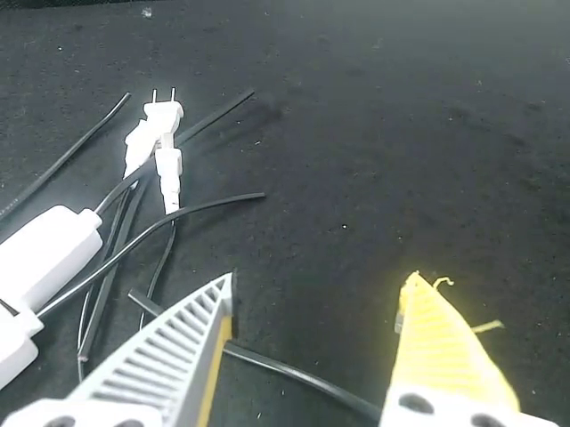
Operator: please estimate depth for pixel (x=92, y=52)
A. 12.7 inches B. 7.1 inches C. 22.7 inches D. 3.9 inches
Robot: A
Operator: Determine whether pixel (x=260, y=334) is located at a distance greater than 4 inches from the camera.
A. No B. Yes
Robot: B
Operator: Under 4 inches from the camera, pixel (x=218, y=213)?
A. No B. Yes
Robot: A
Operator: closest to cam between pixel (x=70, y=140) and pixel (x=403, y=271)?
A. pixel (x=403, y=271) B. pixel (x=70, y=140)
Robot: A
Operator: What's the length of the vector from pixel (x=92, y=52) to pixel (x=70, y=140)?
A. 3.9 inches B. 6.8 inches C. 2.3 inches
Robot: A
Operator: Pixel (x=553, y=79) vs pixel (x=158, y=313), which is nearer the lens?
A. pixel (x=158, y=313) B. pixel (x=553, y=79)
Robot: A
Operator: If you measured straight from pixel (x=158, y=313) to pixel (x=553, y=79) with a ruler, what would you get?
A. 8.5 inches B. 13.7 inches C. 5.3 inches
Robot: B
